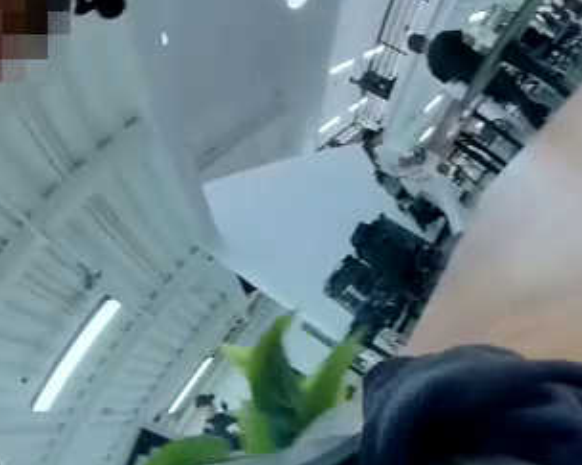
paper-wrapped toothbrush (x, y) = not visible
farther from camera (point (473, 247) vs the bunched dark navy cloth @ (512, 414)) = point (473, 247)
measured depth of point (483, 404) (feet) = 0.2
